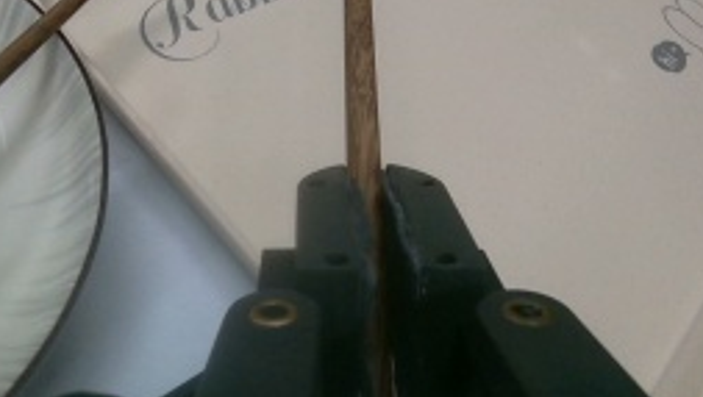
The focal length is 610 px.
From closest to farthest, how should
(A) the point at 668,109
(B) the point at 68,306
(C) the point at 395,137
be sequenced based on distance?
1. (B) the point at 68,306
2. (C) the point at 395,137
3. (A) the point at 668,109

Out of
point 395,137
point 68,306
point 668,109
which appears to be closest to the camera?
point 68,306

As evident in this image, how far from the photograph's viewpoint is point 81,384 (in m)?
0.15

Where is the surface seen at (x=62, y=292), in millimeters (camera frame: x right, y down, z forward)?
(-64, 21, 130)

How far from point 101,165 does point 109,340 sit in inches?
1.86

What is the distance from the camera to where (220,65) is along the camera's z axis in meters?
0.22

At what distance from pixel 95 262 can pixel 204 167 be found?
1.79 inches

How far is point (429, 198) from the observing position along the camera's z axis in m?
0.10

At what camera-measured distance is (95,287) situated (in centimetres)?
16.3

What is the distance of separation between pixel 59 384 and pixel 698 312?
0.22 meters

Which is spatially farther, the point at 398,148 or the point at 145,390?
the point at 398,148

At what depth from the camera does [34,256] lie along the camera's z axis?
0.15 meters

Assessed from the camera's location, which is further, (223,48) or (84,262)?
(223,48)

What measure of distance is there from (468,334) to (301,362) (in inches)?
0.91

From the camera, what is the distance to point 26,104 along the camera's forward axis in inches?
6.51

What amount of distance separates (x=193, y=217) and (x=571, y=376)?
141 millimetres

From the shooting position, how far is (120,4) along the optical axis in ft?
0.71

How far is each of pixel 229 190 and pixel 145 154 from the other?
0.03m

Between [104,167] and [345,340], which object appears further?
[104,167]

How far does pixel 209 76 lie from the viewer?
0.21 m

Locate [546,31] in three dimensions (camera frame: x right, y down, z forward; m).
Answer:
(0.094, -0.081, 0.298)

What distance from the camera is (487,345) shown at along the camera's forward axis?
0.230ft

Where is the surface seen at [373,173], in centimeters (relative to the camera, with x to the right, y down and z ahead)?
(0.4, -0.5, 11.6)
